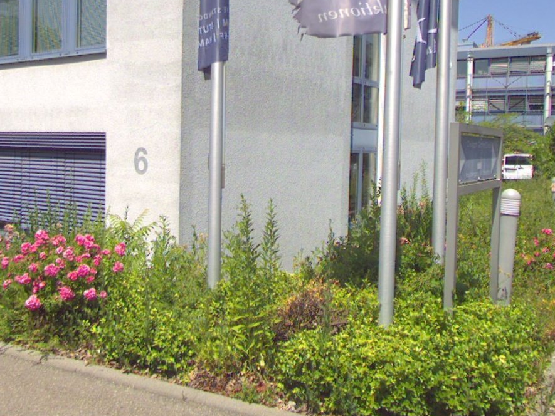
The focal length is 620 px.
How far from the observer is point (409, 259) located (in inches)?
242

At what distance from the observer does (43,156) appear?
35.1 ft

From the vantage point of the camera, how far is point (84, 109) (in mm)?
9959

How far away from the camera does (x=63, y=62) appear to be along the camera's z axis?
1014cm

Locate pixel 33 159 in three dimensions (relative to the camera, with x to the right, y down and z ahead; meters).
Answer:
(-4.42, -0.84, 10.87)

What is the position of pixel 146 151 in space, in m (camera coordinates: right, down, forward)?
(-1.99, -0.82, 9.25)

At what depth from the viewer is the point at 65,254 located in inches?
192

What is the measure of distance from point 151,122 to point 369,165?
25.3 ft

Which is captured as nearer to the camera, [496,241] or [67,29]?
[496,241]

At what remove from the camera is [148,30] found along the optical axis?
29.7 ft

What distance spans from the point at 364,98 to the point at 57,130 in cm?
720

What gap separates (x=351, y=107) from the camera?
44.5 feet

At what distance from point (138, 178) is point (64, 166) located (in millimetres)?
1884

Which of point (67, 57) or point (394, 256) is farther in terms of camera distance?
point (67, 57)

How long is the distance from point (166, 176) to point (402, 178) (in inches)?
206

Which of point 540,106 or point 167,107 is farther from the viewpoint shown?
point 540,106

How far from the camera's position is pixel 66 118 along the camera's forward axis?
1021cm

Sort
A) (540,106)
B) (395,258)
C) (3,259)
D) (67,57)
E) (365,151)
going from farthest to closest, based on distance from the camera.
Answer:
(540,106) > (365,151) > (67,57) > (3,259) > (395,258)

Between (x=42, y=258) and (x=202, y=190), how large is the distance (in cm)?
437

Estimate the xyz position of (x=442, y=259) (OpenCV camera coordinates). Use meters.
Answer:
(1.48, 0.44, 5.88)

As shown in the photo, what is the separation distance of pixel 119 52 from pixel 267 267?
4.38 meters

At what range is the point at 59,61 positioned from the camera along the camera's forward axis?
10160 mm

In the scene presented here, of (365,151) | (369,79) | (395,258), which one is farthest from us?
(365,151)
